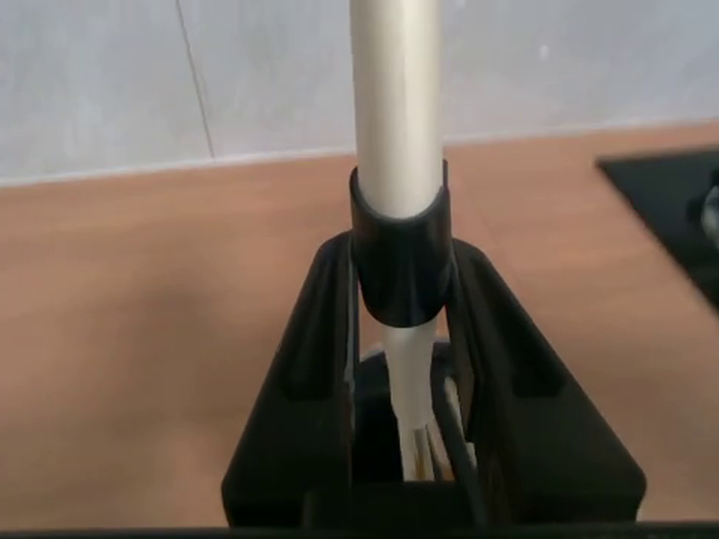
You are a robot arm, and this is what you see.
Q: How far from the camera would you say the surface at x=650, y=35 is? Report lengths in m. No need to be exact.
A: Depth: 0.62 m.
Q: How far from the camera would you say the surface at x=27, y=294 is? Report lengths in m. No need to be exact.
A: Depth: 0.49 m.
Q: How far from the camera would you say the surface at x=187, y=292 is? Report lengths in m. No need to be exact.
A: Depth: 0.51 m.
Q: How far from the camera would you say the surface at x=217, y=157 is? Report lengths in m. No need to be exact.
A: Depth: 0.65 m.
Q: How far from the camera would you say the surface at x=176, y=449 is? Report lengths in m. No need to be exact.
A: Depth: 0.41 m.
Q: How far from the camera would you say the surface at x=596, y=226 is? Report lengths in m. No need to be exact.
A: Depth: 0.55 m.
